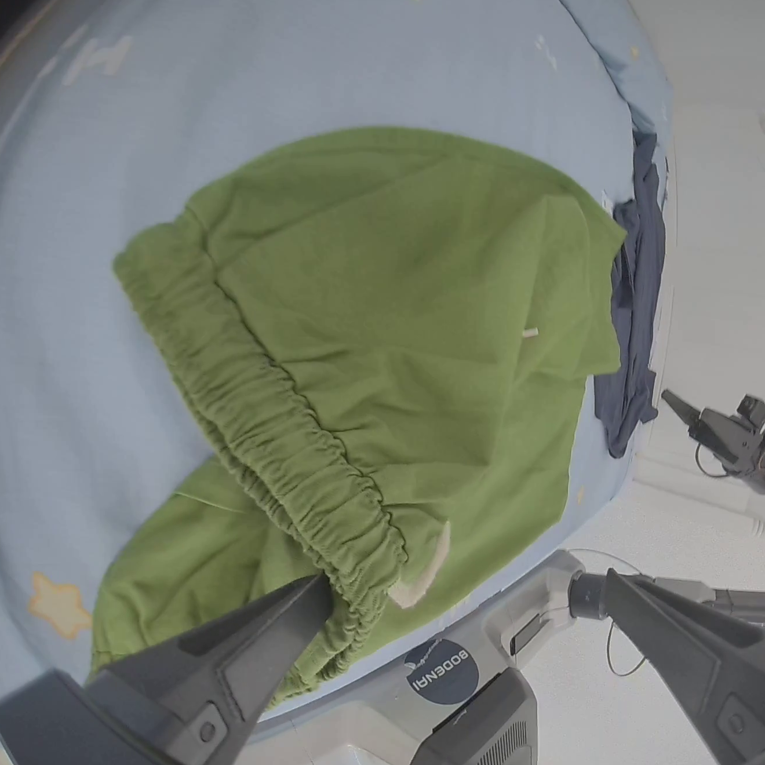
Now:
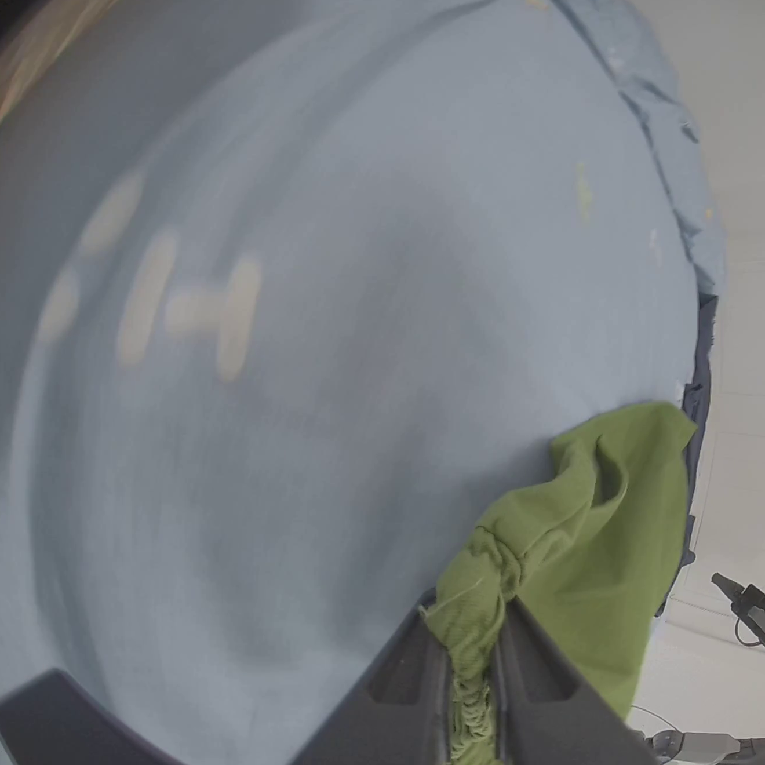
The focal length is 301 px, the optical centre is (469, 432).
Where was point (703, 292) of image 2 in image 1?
[640, 130]
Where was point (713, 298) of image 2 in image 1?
[651, 137]
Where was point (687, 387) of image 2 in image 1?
[618, 204]
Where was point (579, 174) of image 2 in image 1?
out of view
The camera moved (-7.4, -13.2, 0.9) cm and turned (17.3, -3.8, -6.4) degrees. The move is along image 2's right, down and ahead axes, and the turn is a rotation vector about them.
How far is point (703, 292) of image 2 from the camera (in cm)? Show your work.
Match in image 1: (640, 130)
Lens distortion: too large to triangulate
Depth ≈ 57.3 cm
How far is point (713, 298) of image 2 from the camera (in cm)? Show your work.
Match in image 1: (651, 137)
Lens distortion: too large to triangulate
Depth ≈ 53.4 cm
